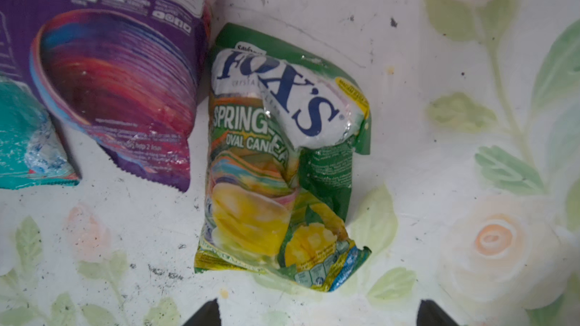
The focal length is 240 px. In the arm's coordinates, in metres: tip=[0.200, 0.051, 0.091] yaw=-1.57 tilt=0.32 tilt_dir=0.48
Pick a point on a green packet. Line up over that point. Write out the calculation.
Green packet: at (288, 107)
Going straight down, the gripper lands at: (326, 263)
Offset right in the picture ≈ -0.018 m
Offset up in the picture ≈ 0.076 m
Picture right, in the arm's axes = (cos(yaw), sin(yaw)) = (cos(-1.57), sin(-1.57)) = (0.001, -1.000)
Picture up, in the arm's axes = (-sin(yaw), cos(yaw)) = (1.000, 0.001)
Move = offset right × picture right + offset up × picture up = -0.018 × (0.001, -1.000) + 0.076 × (1.000, 0.001) = (0.076, 0.018) m
Target = tip + move = (0.200, 0.051) + (0.076, 0.018) = (0.276, 0.069) m
Distance to move = √(0.076² + 0.018²) = 0.078 m
Already lined up (within 0.02 m)? 0.078 ≥ 0.02, so no
